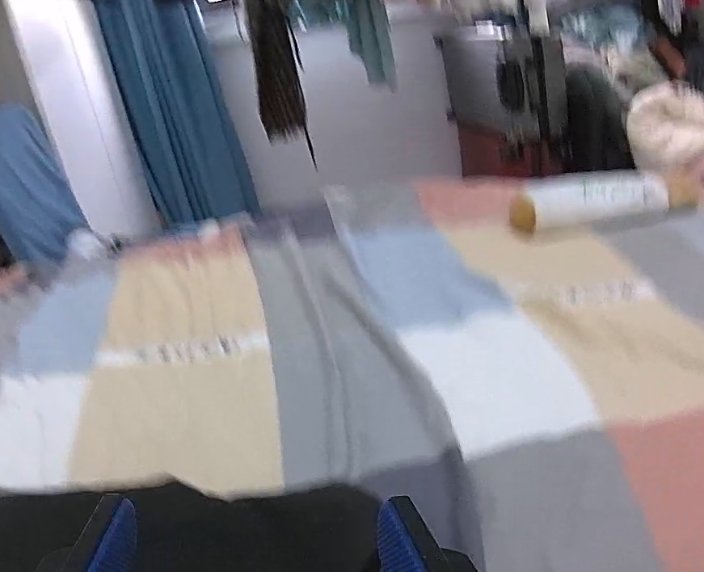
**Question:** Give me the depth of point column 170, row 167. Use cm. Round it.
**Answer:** The depth is 192cm.

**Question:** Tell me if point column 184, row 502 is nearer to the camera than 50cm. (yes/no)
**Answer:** yes

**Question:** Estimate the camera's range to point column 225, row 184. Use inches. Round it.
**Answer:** Close to 80in.

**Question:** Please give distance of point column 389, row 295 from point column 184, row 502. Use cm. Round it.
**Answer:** Around 39cm.

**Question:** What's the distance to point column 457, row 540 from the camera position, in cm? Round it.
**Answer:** About 30cm.

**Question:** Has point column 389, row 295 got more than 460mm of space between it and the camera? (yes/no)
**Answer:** yes

